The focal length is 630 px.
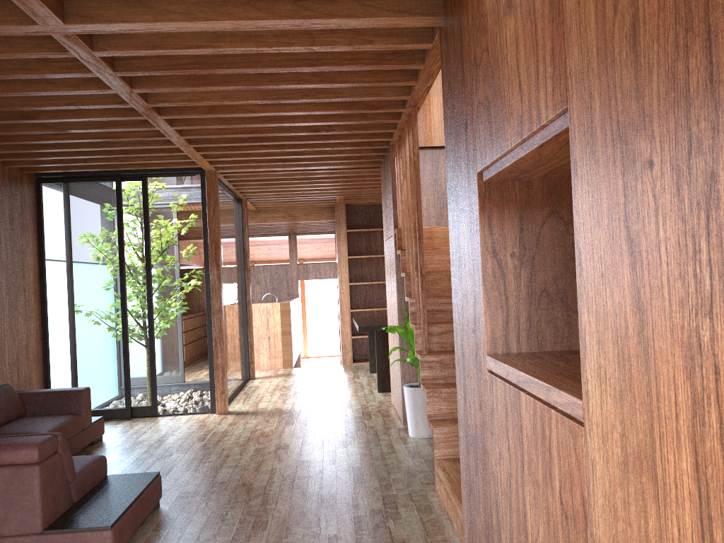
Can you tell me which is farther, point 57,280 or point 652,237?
point 57,280

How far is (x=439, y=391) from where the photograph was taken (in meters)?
3.72

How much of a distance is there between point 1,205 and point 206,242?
1.70m

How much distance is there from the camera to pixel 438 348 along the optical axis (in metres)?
4.13

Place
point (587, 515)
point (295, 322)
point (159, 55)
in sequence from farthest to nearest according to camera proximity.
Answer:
point (295, 322), point (159, 55), point (587, 515)

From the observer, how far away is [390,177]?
519 centimetres

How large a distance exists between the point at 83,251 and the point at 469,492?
182 inches

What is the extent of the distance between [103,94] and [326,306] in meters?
10.1

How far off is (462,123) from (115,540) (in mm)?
2299

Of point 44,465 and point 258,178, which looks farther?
point 258,178

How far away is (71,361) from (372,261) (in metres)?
4.58

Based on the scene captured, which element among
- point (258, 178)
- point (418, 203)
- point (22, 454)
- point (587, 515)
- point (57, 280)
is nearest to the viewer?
point (587, 515)

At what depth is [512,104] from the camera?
5.78ft

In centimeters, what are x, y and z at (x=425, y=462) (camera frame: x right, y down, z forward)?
(34, 121, 406)

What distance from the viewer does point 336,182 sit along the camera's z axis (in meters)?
7.04

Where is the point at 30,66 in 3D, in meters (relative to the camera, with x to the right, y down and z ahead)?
(-1.70, -1.04, 3.11)

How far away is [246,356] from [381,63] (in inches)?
213

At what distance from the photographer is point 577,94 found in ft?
4.29

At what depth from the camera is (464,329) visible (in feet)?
8.32

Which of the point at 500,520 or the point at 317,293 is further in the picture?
the point at 317,293

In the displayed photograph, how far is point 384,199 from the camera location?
19.0ft

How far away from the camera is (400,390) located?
17.1 ft

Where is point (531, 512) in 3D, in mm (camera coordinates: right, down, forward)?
(447, 669, 1762)
